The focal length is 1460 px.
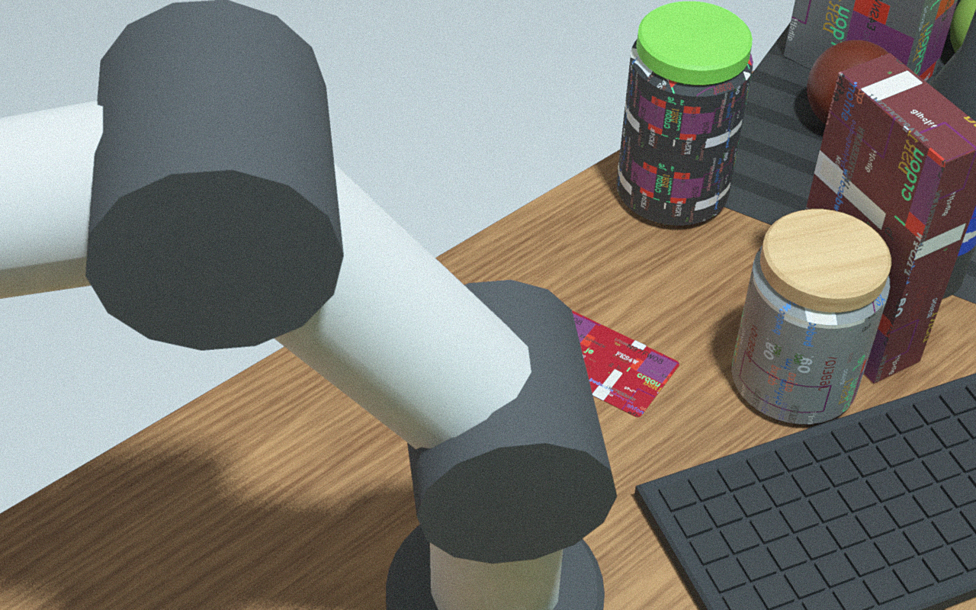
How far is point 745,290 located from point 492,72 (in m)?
1.50

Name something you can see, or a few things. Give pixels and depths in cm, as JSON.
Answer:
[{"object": "jar", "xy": [684, 112], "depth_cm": 92.3}]

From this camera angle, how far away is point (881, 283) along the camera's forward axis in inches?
31.93

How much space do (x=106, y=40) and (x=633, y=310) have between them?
173.1 cm

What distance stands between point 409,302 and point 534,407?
82 mm

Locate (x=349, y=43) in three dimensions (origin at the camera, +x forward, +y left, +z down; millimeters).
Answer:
(2457, 233, -441)

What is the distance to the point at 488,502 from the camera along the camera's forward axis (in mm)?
627

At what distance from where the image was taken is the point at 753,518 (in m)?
0.82

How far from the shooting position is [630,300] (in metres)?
0.95

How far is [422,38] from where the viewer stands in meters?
2.47

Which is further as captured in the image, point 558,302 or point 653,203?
point 653,203

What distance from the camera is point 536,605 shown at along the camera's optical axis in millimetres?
728

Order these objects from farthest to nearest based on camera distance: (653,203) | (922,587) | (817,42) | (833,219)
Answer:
(817,42), (653,203), (833,219), (922,587)

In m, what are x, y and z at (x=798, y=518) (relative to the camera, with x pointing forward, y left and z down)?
(0.817, -0.174, 0.120)

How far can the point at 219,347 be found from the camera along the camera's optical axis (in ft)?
1.75

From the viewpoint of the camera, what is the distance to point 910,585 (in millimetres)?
788

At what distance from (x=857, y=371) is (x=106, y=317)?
137.9 cm

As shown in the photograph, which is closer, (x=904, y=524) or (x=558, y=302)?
(x=558, y=302)
